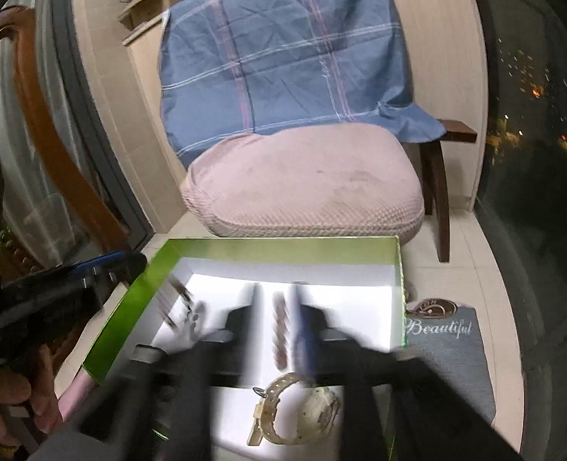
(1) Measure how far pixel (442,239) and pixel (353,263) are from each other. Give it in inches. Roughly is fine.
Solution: 27 inches.
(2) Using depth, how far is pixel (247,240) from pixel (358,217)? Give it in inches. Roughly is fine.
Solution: 5 inches.
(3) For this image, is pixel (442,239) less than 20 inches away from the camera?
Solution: No.
